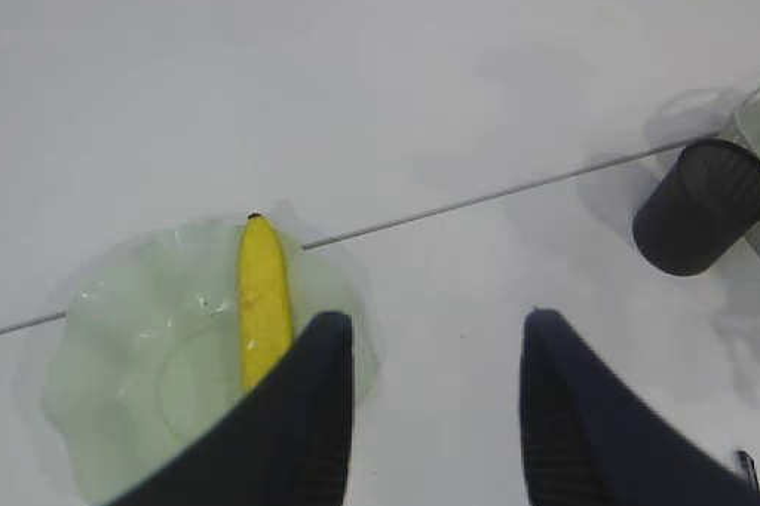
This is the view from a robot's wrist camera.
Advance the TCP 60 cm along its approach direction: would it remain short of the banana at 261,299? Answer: Nope
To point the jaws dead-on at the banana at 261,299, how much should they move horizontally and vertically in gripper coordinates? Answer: It's 12.6 cm to the left and 21.1 cm down.
